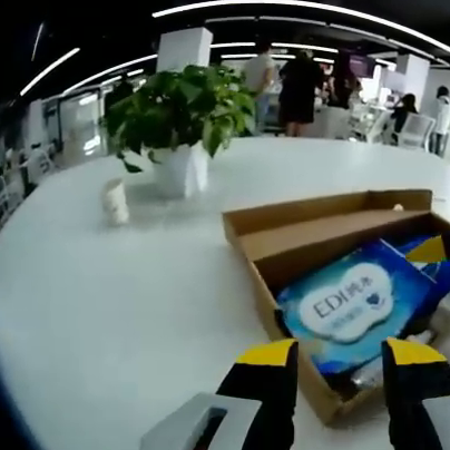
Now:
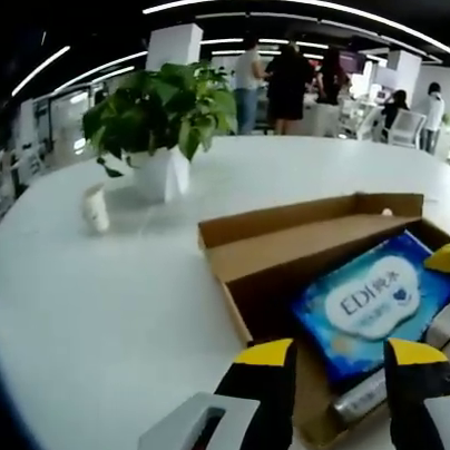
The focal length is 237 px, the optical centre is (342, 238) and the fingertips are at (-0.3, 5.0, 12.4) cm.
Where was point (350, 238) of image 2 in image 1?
[365, 227]
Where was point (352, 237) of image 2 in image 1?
[367, 226]
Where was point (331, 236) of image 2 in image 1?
[345, 227]
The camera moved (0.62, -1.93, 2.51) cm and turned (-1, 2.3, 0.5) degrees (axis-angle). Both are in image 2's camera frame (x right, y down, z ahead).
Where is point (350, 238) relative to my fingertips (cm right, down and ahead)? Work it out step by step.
In image 1: (365, 227)
Lens distortion: small
Corrected for the turn = (365, 227) rotated by (1, -2.3, -0.5) degrees = (355, 223)
Shift in y = 223 - 238 = -15 px
Pixels from centre = 223 - 238 = -15 px
Depth = (focal length * move down - pixels from centre * move ahead) / shift = (237 * (-1.93) - (-15) * 2.51) / (-15) = (-457.41 - (-37.65)) / (-15) = -419.76 / (-15) = 28.0 cm
Right of the camera = (x - centre x) * depth / focal length = (350 - 342) * 28.0 / 237 = 0.9 cm
Down from the camera = (y - centre y) * depth / focal length = (238 - 238) * 28.0 / 237 = 0.0 cm
From the fingertips = (right, down, depth) - fingertips = (0.9, 0.0, 28.0) - (-0.3, 5.0, 12.4) = (1.2, -5.0, 15.6) cm
Between the fingers? no
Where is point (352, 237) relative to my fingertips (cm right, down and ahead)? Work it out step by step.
In image 1: (367, 226)
Lens distortion: small
Corrected for the turn = (367, 226) rotated by (1, -2.3, -0.5) degrees = (357, 222)
Shift in y = 222 - 237 = -15 px
Pixels from centre = 222 - 238 = -16 px
Depth = (focal length * move down - pixels from centre * move ahead) / shift = (237 * (-1.93) - (-16) * 2.51) / (-15) = (-457.41 - (-40.16)) / (-15) = -417.25 / (-15) = 27.8 cm
Right of the camera = (x - centre x) * depth / focal length = (352 - 342) * 27.8 / 237 = 1.2 cm
Down from the camera = (y - centre y) * depth / focal length = (237 - 238) * 27.8 / 237 = -0.1 cm
From the fingertips = (right, down, depth) - fingertips = (1.2, -0.1, 27.8) - (-0.3, 5.0, 12.4) = (1.5, -5.1, 15.4) cm
Between the fingers? no
